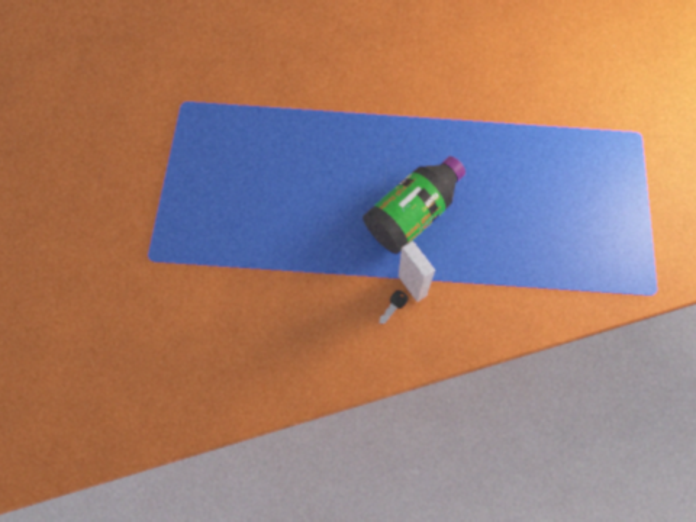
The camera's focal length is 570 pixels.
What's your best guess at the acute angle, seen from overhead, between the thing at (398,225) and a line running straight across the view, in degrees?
43 deg
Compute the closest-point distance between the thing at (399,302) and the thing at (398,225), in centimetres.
4.1 cm
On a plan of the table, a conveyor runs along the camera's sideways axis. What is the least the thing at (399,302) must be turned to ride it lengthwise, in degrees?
51 deg
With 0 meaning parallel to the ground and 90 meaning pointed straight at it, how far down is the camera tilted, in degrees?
70 deg
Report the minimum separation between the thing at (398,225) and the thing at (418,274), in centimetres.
1.6 cm
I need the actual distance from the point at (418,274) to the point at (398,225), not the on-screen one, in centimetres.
7.2 cm
